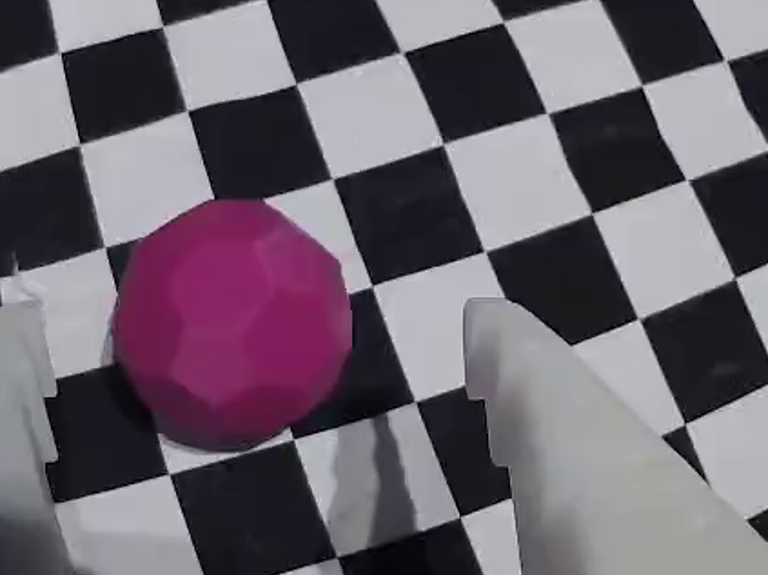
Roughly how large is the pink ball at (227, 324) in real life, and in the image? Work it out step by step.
Real span ≈ 3.3 cm
Edge pixels: (132, 384), (334, 258)
Span in the image = √((334 − 132)² + (384 − 258)²) = 238 px
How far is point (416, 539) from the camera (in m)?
0.140
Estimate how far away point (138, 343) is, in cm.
12.6
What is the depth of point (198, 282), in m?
0.125
